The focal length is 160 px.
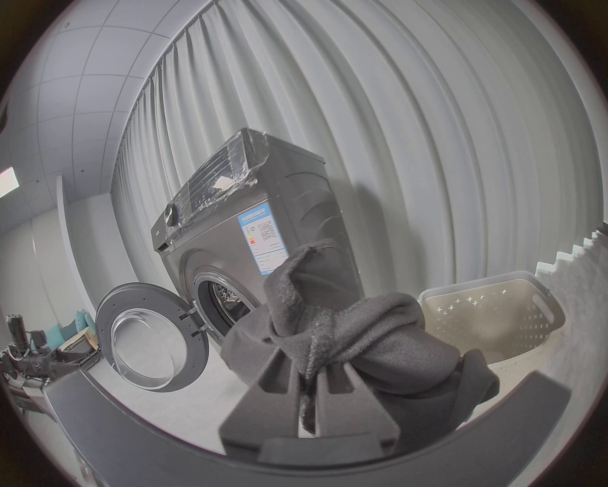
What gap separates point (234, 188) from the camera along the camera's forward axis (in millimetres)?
238

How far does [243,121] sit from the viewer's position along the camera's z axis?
0.792m

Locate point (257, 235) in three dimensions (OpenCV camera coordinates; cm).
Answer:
(-7.7, -1.2, 26.1)

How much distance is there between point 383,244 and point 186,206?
733 mm

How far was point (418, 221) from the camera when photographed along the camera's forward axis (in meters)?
0.654

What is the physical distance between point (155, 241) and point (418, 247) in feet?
3.665

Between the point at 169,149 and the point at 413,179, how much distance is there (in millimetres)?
1709

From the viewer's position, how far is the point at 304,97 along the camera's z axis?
2.033 ft

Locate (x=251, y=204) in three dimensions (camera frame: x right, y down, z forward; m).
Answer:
(-0.083, -0.060, 0.247)

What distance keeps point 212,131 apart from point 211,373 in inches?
59.89

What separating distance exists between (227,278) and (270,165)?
0.877 ft

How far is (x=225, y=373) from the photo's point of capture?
0.744 metres

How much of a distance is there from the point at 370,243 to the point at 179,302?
833 mm

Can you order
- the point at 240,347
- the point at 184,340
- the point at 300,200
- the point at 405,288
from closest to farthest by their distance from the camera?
the point at 240,347
the point at 300,200
the point at 184,340
the point at 405,288

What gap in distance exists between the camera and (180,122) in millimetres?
877

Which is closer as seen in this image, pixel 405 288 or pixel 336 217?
pixel 336 217

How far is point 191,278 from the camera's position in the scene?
0.449 m

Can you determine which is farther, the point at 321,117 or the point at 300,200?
the point at 321,117

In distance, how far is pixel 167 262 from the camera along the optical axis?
0.485m

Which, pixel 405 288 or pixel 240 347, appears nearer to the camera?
pixel 240 347

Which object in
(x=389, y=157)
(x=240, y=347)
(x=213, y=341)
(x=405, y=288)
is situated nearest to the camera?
(x=240, y=347)

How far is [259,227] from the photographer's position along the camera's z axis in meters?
0.254

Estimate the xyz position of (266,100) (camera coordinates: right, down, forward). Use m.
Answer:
(-0.202, -0.750, 0.688)
